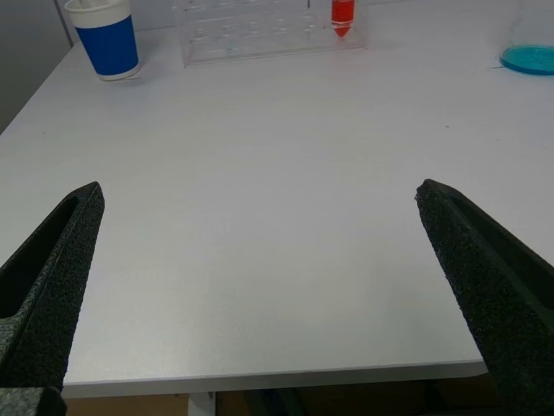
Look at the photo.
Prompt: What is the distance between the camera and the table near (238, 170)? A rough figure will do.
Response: 13 inches

